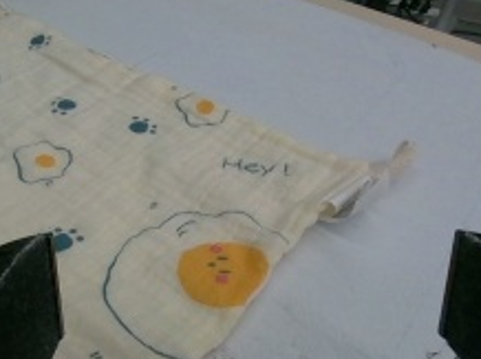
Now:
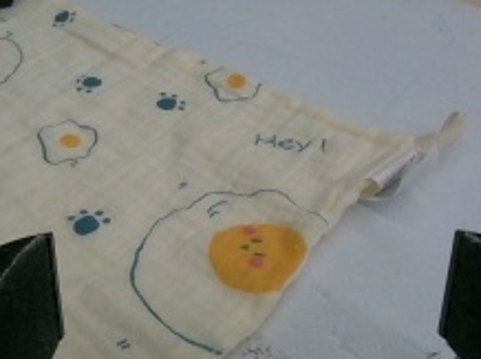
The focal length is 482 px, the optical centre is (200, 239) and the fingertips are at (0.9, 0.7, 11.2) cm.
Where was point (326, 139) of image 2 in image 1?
[288, 163]
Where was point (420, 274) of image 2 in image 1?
[373, 290]
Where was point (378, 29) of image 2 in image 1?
[337, 62]
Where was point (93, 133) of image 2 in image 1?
[68, 154]
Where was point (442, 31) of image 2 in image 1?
[395, 66]
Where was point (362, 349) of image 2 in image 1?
out of view
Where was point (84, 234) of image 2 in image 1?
[59, 251]
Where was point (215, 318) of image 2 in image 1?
[182, 331]
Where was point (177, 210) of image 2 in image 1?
[148, 229]
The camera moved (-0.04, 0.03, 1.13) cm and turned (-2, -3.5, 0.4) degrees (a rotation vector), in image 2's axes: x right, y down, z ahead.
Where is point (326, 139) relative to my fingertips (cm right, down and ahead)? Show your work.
In image 1: (288, 163)
Lens distortion: small
Without the rotation = (288, 163) rotated by (2, 3.5, -0.4) degrees = (319, 144)
Disparity in x = 319 - 326 = -7 px, too small to triangulate
Depth ≈ 22.5 cm
Right of the camera = (x - centre x) * depth / focal length = (326 - 200) * 22.5 / 482 = 5.9 cm
Down from the camera = (y - centre y) * depth / focal length = (139 - 239) * 22.5 / 482 = -4.7 cm
Offset = (right, down, depth) - fingertips = (5.9, -4.7, 22.5) - (0.9, 0.7, 11.2) = (5.0, -5.4, 11.3) cm
Would closing now pinch that exact spot? no
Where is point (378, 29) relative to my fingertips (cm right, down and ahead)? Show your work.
In image 1: (337, 62)
Lens distortion: small
Without the rotation = (337, 62) rotated by (2, 3.5, -0.4) degrees = (370, 38)
Disparity in y = 38 - 29 = 9 px, too small to triangulate
Depth ≈ 28.9 cm
Right of the camera ≈ 10.8 cm
Down from the camera ≈ -12.7 cm
Offset = (right, down, depth) - fingertips = (10.8, -12.7, 28.9) - (0.9, 0.7, 11.2) = (9.9, -13.4, 17.7) cm
Would closing now pinch that exact spot? no
